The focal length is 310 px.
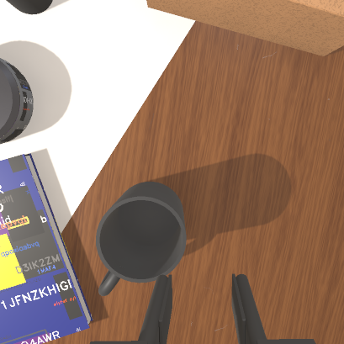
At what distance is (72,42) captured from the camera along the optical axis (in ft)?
1.03

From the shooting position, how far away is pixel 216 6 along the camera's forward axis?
26.6 cm

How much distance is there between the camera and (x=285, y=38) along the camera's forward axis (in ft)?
0.95

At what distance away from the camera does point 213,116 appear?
12.56 inches

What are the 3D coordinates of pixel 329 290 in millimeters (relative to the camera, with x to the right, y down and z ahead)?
(183, 138, 339)

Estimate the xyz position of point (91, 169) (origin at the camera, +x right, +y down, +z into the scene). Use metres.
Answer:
(-0.081, -0.002, 0.327)

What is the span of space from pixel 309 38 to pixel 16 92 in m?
0.27

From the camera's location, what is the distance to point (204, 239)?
0.33 m

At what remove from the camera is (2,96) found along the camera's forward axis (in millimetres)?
285

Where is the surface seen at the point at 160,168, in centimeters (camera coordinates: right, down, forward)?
(-1.1, -0.4, 32.6)

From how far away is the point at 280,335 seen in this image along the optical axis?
34.5 centimetres

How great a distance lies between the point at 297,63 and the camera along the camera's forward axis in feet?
1.02

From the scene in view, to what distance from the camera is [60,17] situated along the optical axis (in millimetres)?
311
